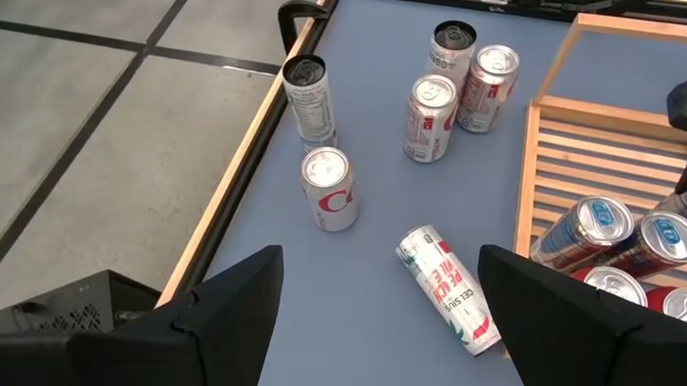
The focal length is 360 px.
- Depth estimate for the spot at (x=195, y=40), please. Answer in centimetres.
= 198.1
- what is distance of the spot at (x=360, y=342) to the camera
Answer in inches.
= 17.2
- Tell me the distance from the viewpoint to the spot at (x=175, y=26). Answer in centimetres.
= 205.2
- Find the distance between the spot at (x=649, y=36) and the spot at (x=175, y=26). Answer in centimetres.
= 222.0
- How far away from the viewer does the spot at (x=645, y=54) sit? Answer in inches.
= 26.1
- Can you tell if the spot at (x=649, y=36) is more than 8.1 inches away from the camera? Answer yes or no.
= yes
